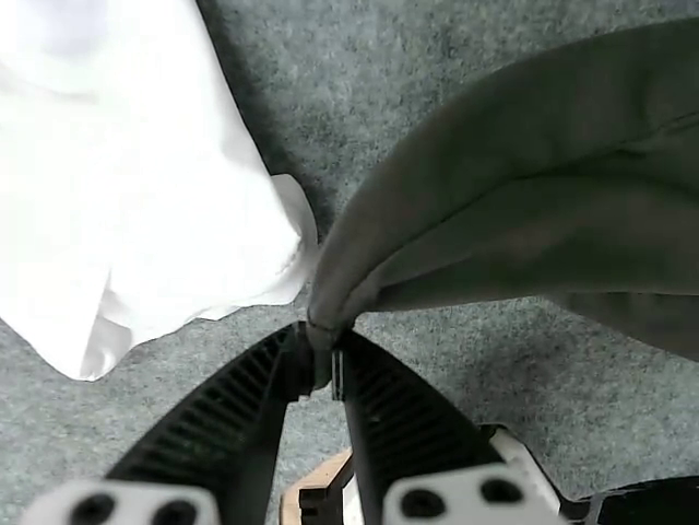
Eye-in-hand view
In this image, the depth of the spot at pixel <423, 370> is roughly 23.2 centimetres.
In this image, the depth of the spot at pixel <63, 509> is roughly 7.1 centimetres.
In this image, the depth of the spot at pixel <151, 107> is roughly 15.8 centimetres.
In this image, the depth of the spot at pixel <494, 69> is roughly 17.5 centimetres.
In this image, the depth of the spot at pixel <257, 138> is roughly 18.4 centimetres.
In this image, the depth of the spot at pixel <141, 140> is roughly 16.2 centimetres.
